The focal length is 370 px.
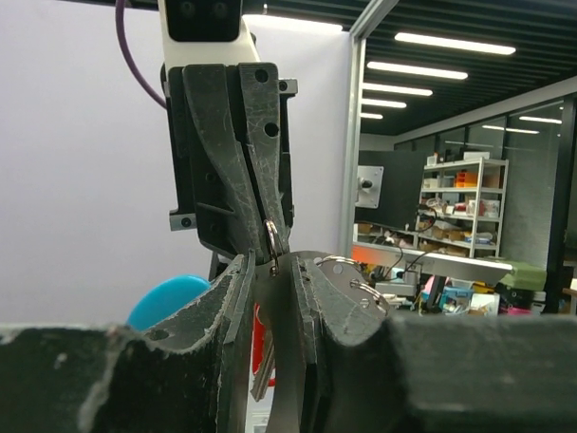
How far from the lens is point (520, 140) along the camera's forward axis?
466.6 cm

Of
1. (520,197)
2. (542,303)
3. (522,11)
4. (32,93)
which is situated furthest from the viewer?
(520,197)

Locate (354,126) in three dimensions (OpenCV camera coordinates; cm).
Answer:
(15.2, -20.7, 86.4)

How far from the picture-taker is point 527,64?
3.900 m

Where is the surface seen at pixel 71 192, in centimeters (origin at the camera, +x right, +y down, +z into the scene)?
(-46.2, -5.2, 78.2)

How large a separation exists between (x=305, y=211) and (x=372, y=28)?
0.434 meters

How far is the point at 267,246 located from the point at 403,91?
17.093 ft

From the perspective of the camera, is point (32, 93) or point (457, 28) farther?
point (457, 28)

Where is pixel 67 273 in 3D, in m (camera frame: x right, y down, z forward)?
(-0.478, 0.124, 0.792)

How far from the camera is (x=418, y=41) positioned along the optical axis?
11.700 ft

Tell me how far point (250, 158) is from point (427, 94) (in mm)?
5323

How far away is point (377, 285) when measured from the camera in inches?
40.06

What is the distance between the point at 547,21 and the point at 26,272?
3.989 m

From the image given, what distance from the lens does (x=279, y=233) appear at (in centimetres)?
16.2

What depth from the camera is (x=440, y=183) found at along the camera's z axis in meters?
5.697

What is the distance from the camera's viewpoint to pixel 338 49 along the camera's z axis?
856 millimetres

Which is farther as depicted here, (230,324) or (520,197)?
(520,197)

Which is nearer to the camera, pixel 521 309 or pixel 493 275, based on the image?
pixel 493 275

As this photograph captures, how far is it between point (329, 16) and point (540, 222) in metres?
3.300

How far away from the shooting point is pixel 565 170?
4069 millimetres

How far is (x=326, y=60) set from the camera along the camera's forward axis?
2.796 ft

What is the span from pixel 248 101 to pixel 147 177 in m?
0.667

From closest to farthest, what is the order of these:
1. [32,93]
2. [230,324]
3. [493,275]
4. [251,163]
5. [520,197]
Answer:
[230,324]
[251,163]
[32,93]
[493,275]
[520,197]
